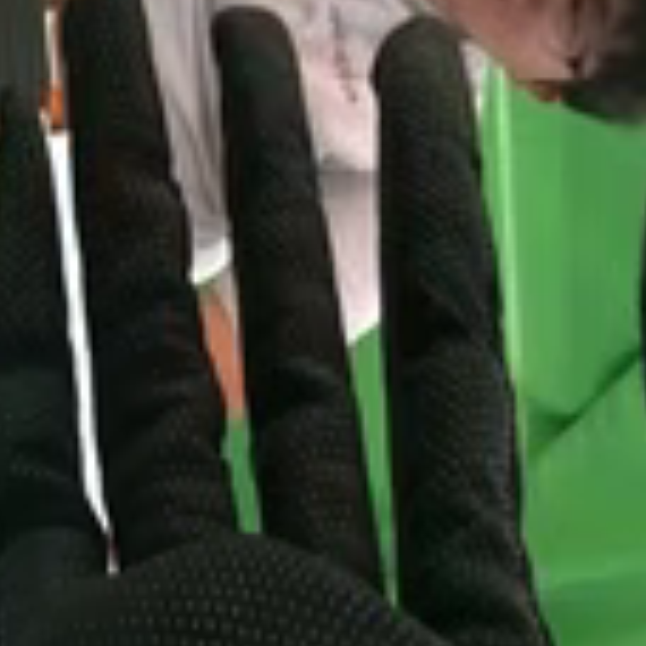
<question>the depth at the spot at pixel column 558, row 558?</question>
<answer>The camera is 1.400 m from the spot at pixel column 558, row 558.</answer>
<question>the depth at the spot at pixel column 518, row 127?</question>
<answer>The camera is 1.374 m from the spot at pixel column 518, row 127.</answer>
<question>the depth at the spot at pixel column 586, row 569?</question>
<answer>The camera is 1.407 m from the spot at pixel column 586, row 569.</answer>
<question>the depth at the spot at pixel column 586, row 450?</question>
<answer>The camera is 1.392 m from the spot at pixel column 586, row 450.</answer>
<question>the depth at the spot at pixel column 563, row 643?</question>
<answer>The camera is 1.414 m from the spot at pixel column 563, row 643.</answer>
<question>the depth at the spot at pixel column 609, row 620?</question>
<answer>The camera is 1.421 m from the spot at pixel column 609, row 620.</answer>
